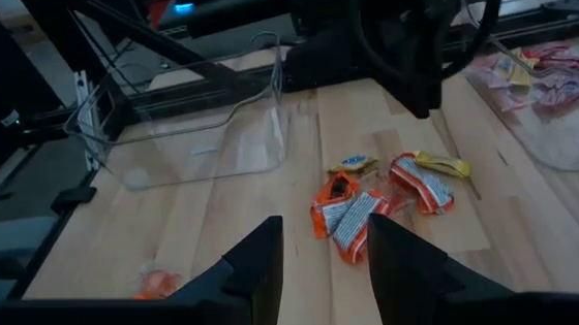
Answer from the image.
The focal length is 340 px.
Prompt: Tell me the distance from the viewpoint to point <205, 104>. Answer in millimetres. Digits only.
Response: 548

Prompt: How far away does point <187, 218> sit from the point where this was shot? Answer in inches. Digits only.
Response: 15.1

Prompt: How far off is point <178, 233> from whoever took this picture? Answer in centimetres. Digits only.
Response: 37.0

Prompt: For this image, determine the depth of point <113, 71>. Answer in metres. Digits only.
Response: 0.534

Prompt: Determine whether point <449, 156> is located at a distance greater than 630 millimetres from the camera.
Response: No.

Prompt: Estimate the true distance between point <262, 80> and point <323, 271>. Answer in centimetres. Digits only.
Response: 33.6

